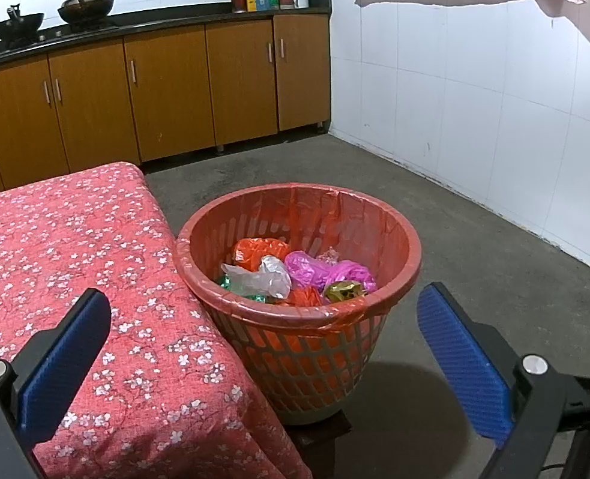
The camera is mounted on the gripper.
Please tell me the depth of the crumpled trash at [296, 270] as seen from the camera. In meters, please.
The camera is 0.462 meters from the crumpled trash at [296, 270].
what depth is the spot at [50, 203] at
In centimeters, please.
48.7 centimeters.
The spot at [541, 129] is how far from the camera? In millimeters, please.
Maybe 1050 millimeters.
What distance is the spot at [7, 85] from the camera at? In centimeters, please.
Around 118.2 centimeters.
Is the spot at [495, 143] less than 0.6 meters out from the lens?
nope
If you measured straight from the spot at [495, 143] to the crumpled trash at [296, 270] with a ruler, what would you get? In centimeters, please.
Roughly 117.0 centimeters in a straight line.
